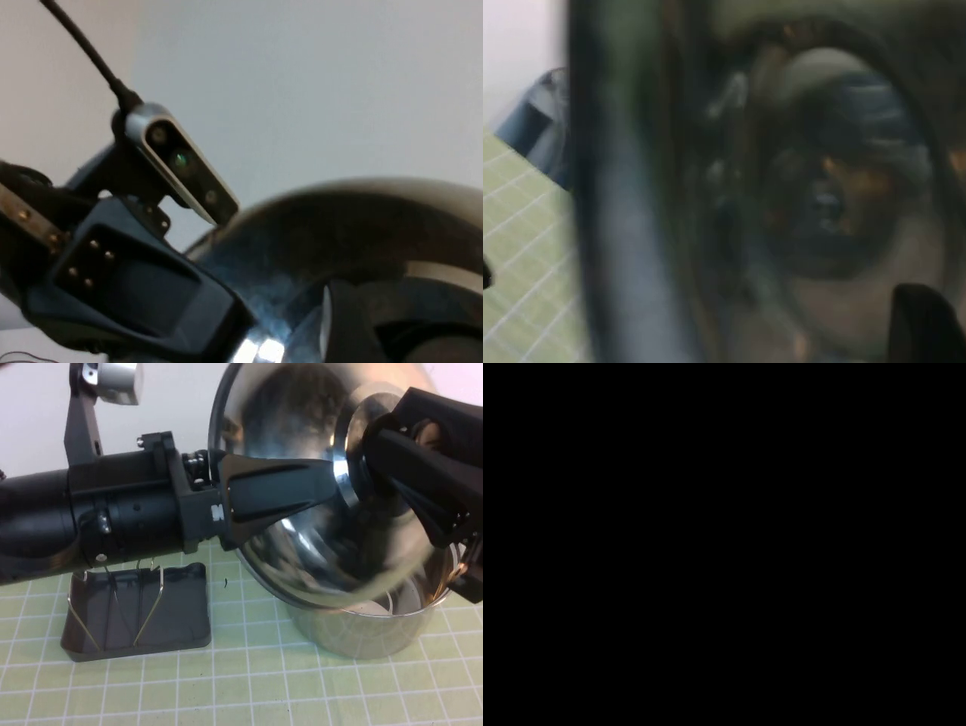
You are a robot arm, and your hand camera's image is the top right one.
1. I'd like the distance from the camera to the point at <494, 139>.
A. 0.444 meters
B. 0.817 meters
B. 0.817 meters
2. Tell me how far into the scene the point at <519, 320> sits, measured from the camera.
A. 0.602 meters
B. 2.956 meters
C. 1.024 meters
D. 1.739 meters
A. 0.602 meters
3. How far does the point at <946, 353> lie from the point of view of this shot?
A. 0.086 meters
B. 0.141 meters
A. 0.086 meters
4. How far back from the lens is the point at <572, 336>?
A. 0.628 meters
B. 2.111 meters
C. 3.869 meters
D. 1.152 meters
A. 0.628 meters
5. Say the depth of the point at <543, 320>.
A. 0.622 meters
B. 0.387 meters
A. 0.622 meters
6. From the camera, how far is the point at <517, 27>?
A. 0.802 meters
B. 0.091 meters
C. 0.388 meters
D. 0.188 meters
A. 0.802 meters
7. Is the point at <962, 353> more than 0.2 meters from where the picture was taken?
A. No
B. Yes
A. No
